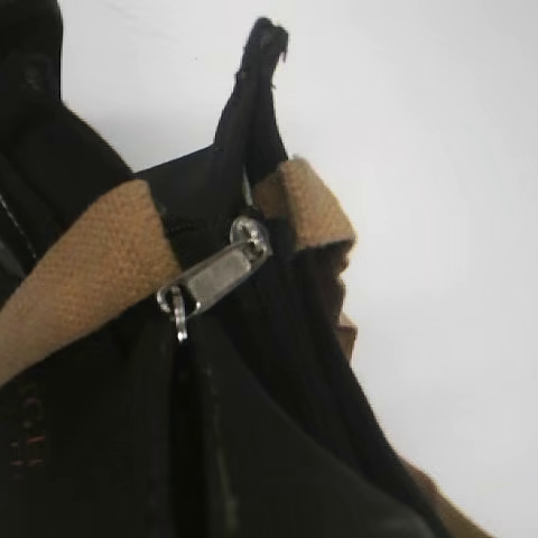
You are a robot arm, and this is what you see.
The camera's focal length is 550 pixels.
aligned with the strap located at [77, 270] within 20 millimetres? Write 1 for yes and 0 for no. 0
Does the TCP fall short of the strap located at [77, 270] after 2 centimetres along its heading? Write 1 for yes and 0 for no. 0
